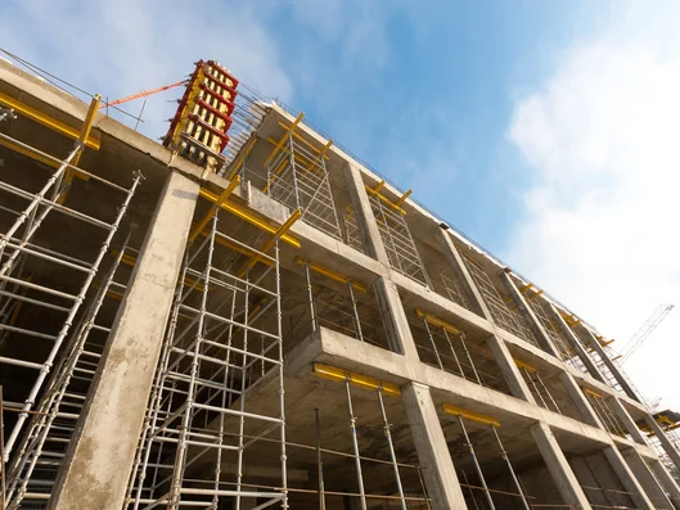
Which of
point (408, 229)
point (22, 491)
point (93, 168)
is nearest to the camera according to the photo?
point (22, 491)

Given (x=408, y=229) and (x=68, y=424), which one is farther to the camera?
(x=408, y=229)

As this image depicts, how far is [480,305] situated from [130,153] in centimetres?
1075

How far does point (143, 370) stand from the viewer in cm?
394

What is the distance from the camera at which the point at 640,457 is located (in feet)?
42.0

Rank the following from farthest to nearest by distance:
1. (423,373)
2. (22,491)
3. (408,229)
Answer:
(408,229) → (423,373) → (22,491)

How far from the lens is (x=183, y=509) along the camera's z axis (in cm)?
890

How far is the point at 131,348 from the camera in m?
4.01

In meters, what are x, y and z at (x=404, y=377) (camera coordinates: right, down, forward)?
(1.18, 2.27, 6.90)

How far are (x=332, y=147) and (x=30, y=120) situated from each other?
28.4 ft

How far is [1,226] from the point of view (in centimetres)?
658

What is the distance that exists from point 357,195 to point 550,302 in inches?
553

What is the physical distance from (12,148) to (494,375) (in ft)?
52.2

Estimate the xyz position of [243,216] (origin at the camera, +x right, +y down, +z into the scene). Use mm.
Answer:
(-1825, -730, 6871)

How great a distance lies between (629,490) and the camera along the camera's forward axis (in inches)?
435

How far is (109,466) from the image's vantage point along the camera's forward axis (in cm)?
326

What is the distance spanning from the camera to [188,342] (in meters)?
8.79

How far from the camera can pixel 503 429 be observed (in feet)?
31.4

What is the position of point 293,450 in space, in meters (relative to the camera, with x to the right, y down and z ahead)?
(-1.17, 4.87, 9.16)

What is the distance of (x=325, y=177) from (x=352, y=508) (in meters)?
10.3

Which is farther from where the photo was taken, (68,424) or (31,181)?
(68,424)

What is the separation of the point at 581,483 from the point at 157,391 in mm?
13656
